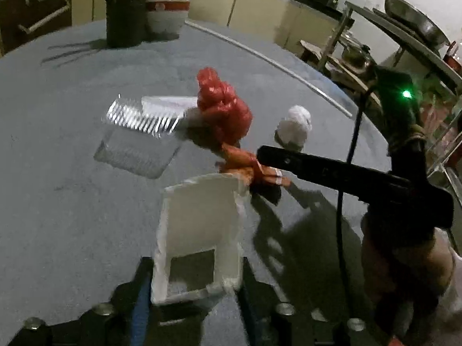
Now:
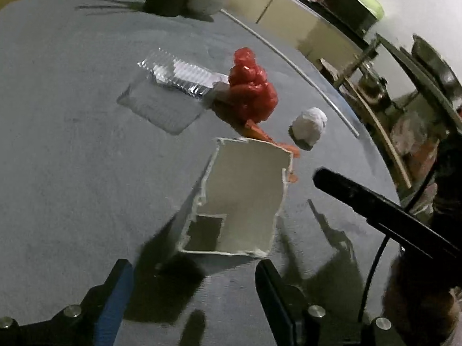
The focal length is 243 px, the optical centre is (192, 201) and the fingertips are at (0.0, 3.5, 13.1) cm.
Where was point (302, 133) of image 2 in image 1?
[288, 135]
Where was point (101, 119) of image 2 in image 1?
[82, 182]
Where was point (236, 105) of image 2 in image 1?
[212, 128]
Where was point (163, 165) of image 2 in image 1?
[147, 214]
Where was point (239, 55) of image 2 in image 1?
[201, 78]
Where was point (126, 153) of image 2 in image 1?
[112, 211]
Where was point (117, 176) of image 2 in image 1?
[107, 237]
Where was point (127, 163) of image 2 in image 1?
[115, 222]
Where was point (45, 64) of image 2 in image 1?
[22, 135]
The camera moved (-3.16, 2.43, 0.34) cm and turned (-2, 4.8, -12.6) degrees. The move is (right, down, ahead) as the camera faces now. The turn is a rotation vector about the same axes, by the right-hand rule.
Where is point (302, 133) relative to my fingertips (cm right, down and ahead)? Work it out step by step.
Match in image 1: (288, 135)
Lens distortion: too large to triangulate
Estimated depth ≈ 29.5 cm
Right of the camera ≈ 14.9 cm
Down from the camera ≈ -9.2 cm
From the fingertips = (right, down, depth) - fingertips = (14.9, -9.2, 29.5) - (0.0, 3.5, 13.1) = (14.9, -12.7, 16.4) cm
If I closed now, would that point be between the fingertips? no
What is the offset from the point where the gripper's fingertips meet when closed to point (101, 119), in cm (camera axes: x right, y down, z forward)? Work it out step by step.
Match in image 1: (82, 182)
Lens distortion: large, but it mostly cancels out here
Without the rotation = (82, 182) rotated by (2, -4.8, 12.6) degrees = (64, 146)
Shift in x = 64 - 101 = -37 px
Pixels from centre = 64 - 192 = -128 px
Depth = (focal length * move right - pixels from centre * move ahead) / shift = (243 * (-3.16) - (-128) * 0.34) / (-37) = (-767.88 - (-43.52)) / (-37) = -724.36 / (-37) = 19.6 cm
Right of the camera ≈ -8.0 cm
Down from the camera ≈ -7.2 cm
From the fingertips = (right, down, depth) - fingertips = (-8.0, -7.2, 19.6) - (0.0, 3.5, 13.1) = (-8.0, -10.7, 6.5) cm
If I closed now, would that point be between the fingertips? no
